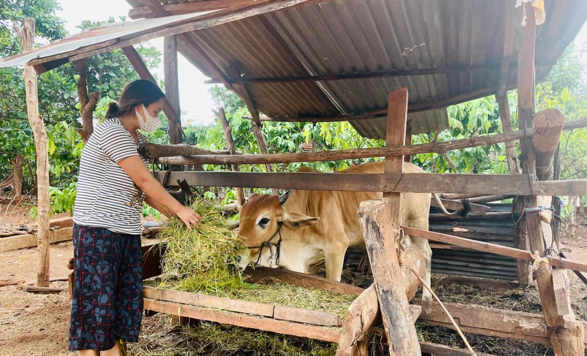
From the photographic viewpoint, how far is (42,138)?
583cm

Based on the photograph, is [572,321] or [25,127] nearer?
[572,321]

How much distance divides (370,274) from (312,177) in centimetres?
371

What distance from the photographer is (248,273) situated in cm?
374

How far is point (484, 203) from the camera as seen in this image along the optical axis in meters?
6.14

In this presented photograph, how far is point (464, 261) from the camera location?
6.22 meters

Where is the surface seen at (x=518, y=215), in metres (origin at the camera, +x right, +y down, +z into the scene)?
(3.25, 0.54, 5.18)

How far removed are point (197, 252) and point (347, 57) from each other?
2.68 metres

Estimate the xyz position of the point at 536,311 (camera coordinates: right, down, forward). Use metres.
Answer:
(3.06, 1.69, 4.52)

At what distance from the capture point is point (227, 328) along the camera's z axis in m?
4.16

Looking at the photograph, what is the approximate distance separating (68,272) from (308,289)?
19.1 feet

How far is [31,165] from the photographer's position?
14.7 metres

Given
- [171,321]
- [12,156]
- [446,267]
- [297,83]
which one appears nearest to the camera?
[171,321]

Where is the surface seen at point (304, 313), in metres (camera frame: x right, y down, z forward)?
(0.07, 0.92, 2.43)

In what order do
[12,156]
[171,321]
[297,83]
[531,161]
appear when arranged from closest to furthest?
[531,161] < [171,321] < [297,83] < [12,156]

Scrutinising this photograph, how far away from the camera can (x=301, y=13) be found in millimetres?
3246

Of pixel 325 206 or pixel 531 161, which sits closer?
pixel 531 161

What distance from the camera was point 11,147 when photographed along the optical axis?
12.2 m

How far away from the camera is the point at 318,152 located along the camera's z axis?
3537mm

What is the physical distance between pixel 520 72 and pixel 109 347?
4017 millimetres

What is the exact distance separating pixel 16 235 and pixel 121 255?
8.08 m

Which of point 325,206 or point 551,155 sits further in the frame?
point 325,206

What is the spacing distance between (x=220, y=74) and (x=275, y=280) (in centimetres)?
287
